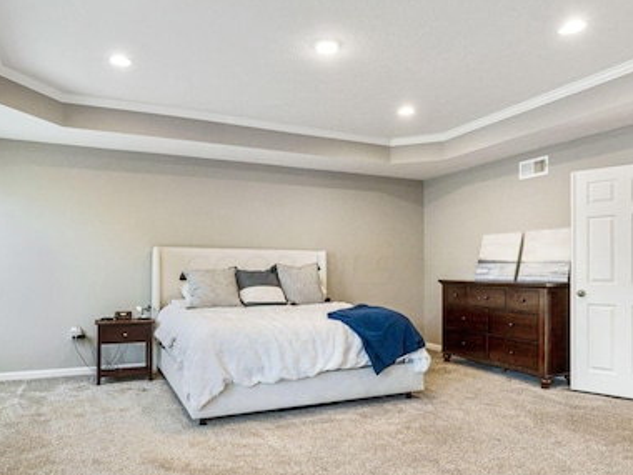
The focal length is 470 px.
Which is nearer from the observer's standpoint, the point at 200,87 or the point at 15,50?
the point at 15,50

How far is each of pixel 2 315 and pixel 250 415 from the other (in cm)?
280

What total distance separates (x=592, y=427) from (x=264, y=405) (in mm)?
2276

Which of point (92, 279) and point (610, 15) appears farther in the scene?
point (92, 279)

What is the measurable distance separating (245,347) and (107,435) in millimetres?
1068

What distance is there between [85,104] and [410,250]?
4.34 meters

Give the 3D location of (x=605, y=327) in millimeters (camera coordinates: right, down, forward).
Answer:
(2486, 793, 4195)

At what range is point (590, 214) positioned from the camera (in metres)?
4.32

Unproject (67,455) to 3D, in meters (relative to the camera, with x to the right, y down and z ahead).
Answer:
(-1.47, 1.28, 2.59)

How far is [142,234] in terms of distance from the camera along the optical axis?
5013 mm

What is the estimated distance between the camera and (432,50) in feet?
11.4

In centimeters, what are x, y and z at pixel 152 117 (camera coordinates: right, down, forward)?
(-160, -115, 455)

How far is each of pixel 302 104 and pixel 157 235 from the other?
2.10 metres

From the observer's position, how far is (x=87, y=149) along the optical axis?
4.84 meters

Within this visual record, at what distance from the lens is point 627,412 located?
3.65 m

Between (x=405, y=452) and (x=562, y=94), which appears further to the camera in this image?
(x=562, y=94)

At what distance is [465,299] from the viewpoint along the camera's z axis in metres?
5.26

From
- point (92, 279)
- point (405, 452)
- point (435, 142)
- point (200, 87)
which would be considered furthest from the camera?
point (435, 142)

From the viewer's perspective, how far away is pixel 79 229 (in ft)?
15.5

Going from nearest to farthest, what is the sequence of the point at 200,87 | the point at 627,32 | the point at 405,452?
the point at 405,452 → the point at 627,32 → the point at 200,87

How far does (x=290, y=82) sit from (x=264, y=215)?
1.99 m

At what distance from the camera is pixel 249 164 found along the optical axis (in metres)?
5.61

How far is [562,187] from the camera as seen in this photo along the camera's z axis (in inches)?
198
